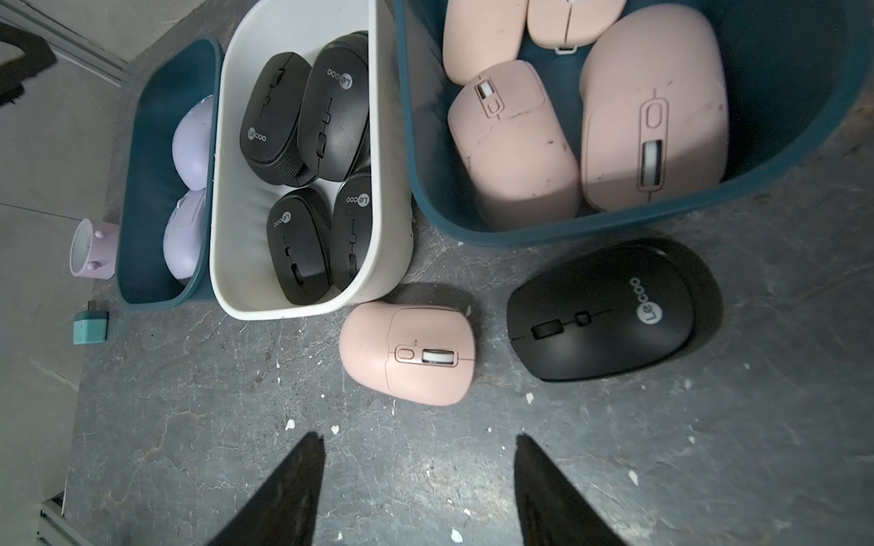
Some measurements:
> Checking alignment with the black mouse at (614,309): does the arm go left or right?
That's right.
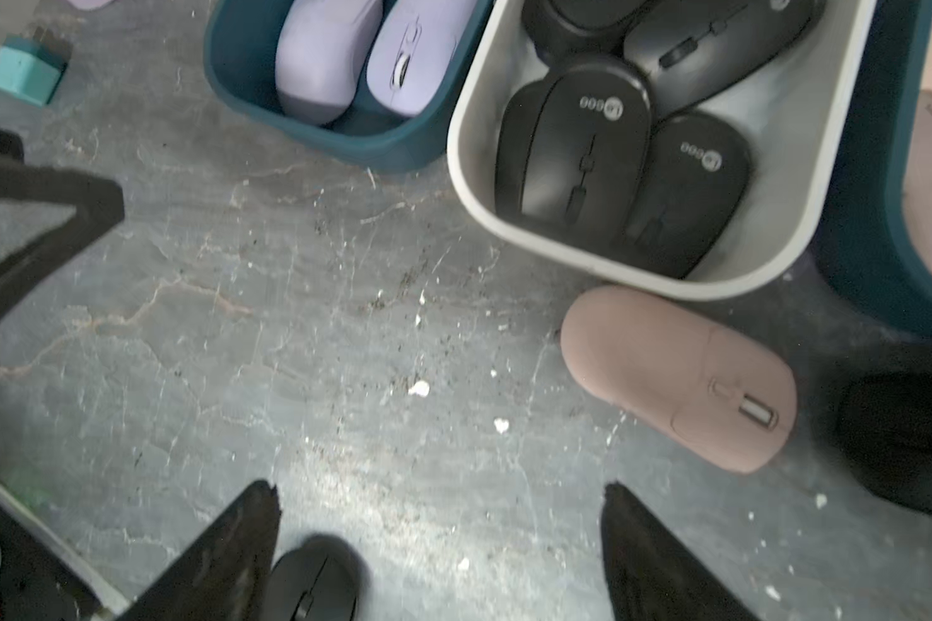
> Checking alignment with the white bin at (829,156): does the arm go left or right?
That's right.
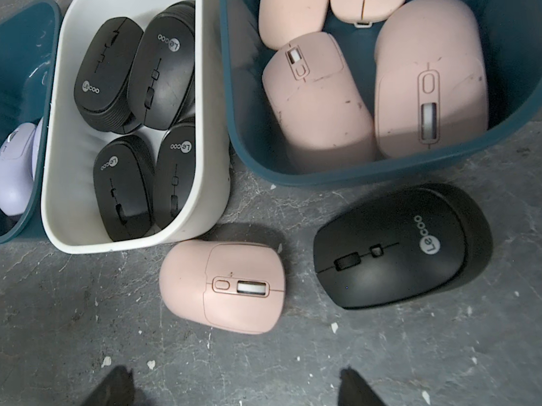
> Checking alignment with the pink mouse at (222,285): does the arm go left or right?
That's left.
